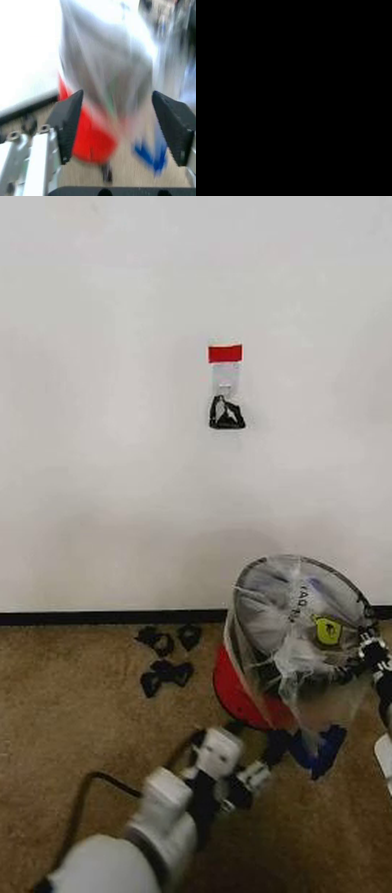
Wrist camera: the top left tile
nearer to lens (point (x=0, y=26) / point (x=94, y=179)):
Point (x=0, y=26)
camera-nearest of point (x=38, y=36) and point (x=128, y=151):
Point (x=38, y=36)
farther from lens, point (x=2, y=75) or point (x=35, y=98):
Point (x=35, y=98)
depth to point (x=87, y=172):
488 mm
